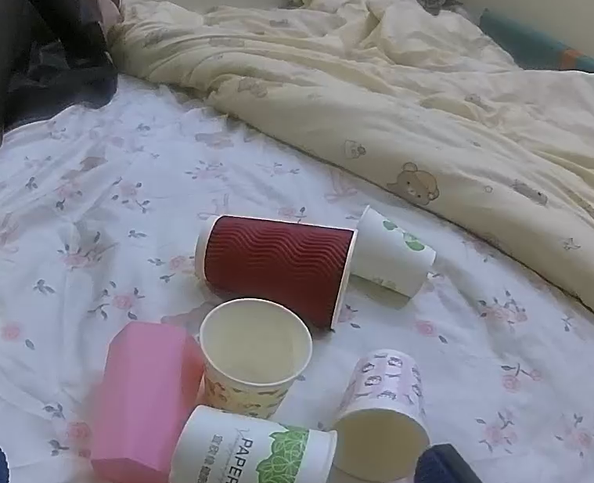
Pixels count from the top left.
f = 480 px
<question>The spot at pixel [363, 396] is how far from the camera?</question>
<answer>28.8 cm</answer>
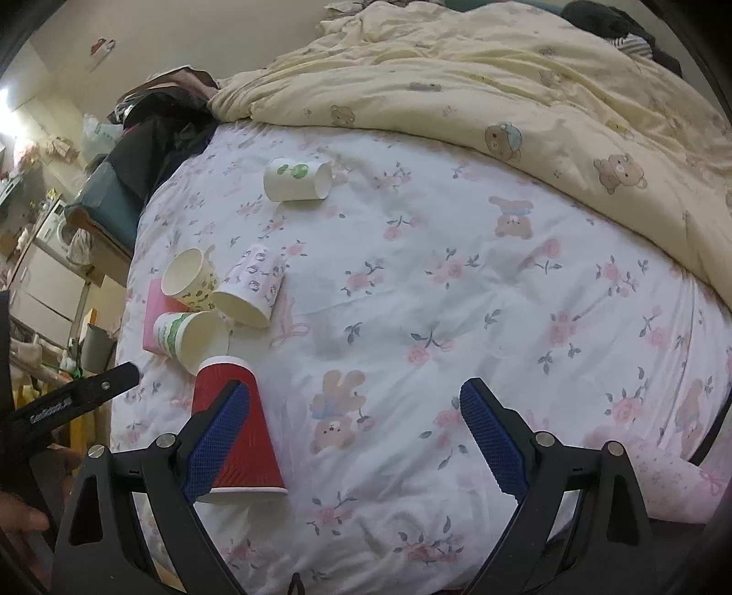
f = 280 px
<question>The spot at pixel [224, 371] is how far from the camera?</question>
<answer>22.9 cm</answer>
